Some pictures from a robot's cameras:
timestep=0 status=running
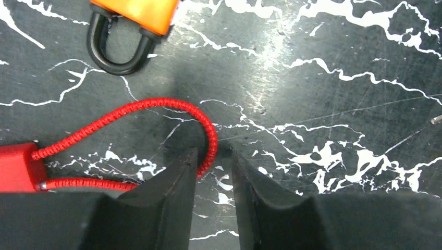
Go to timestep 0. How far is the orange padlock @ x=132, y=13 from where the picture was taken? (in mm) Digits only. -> 108
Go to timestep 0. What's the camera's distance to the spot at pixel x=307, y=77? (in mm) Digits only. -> 148
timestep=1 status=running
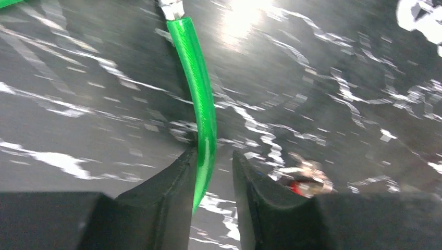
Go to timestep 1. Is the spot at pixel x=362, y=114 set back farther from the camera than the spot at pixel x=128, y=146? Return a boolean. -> true
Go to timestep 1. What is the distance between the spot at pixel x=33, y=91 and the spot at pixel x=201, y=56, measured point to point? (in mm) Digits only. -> 87
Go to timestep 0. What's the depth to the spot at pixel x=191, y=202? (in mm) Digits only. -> 115
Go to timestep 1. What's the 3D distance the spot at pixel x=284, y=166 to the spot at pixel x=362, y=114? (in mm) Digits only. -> 72
